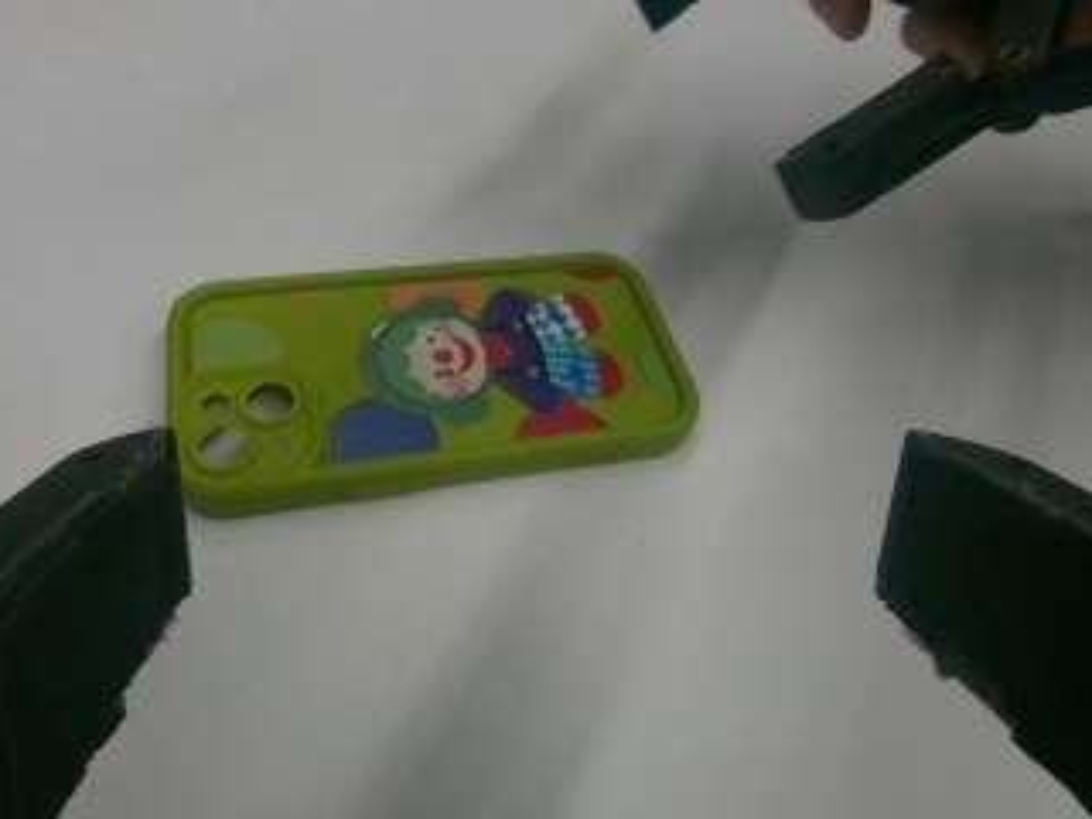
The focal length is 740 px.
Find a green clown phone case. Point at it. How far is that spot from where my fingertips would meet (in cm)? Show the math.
Where the fingertips would meet: at (530, 459), depth ≈ 11.4 cm
Green clown phone case: at (370, 383), depth ≈ 21.3 cm
Ahead = object depth − fingertip depth = 21.3 − 11.4 = 9.9 cm
Right of the fingertips ≈ -3.8 cm
Down from the fingertips ≈ -1.5 cm
Distance = √(ahead² + right² + down²) = √(9.9² + (-3.8)² + (-1.5)²) = 10.7 cm
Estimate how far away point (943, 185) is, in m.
0.32
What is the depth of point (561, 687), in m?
0.18
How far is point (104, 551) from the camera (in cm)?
7.2
